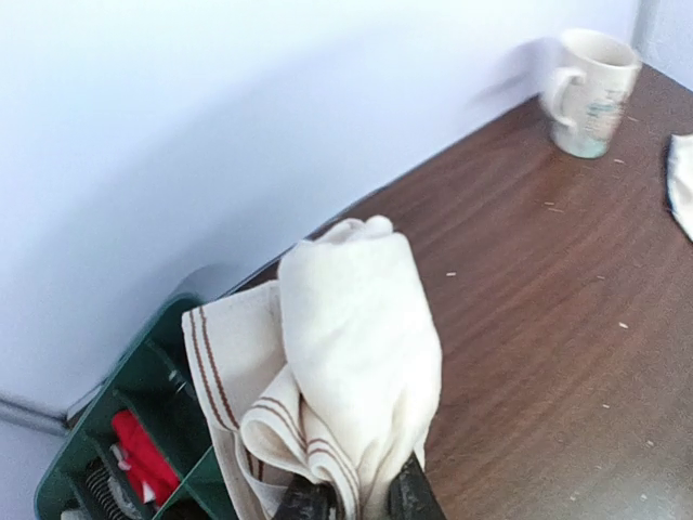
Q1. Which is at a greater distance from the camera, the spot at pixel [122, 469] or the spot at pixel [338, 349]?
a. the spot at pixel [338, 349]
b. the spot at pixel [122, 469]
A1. b

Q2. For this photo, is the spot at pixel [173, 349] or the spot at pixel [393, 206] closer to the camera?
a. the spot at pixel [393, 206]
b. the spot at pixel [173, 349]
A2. b

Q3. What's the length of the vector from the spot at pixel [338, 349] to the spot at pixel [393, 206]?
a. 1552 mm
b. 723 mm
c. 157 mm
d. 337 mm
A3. d

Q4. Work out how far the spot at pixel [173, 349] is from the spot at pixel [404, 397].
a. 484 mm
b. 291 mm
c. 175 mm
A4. b

